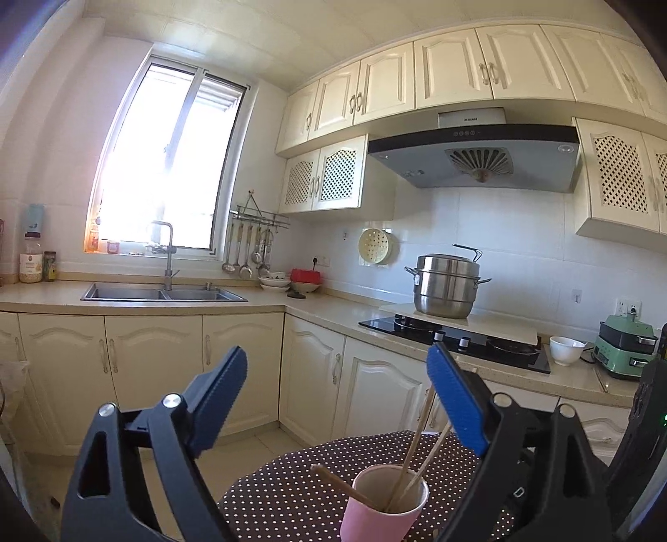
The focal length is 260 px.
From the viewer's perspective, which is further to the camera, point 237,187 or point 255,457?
point 237,187

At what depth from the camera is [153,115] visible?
1080 mm

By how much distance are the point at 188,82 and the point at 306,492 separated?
7.068 ft

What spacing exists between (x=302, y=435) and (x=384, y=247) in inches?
46.29

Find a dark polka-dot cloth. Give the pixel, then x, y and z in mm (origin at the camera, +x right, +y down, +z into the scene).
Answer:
(283, 496), at (-73, 305, 260)

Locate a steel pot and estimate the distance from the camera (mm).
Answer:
[446, 285], 946 mm

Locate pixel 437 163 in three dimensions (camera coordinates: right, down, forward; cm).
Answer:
(47.4, -54.3, 104.8)

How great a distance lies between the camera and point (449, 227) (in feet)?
4.23

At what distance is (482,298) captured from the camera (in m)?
1.15

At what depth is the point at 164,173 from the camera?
4.032 feet

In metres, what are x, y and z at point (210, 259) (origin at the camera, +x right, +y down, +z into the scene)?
(-0.805, -0.130, 1.510)

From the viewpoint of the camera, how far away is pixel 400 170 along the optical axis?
1.21 metres

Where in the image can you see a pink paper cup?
(383, 510)

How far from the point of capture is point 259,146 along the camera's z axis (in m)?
1.61

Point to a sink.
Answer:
[162,294]

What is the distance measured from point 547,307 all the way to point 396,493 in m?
1.17

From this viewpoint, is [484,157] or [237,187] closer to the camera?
[484,157]

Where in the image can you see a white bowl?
[565, 350]

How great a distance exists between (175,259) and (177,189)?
455 mm

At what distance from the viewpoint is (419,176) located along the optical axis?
1.25 metres

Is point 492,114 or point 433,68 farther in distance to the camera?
point 433,68

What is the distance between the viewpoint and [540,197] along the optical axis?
0.92 m
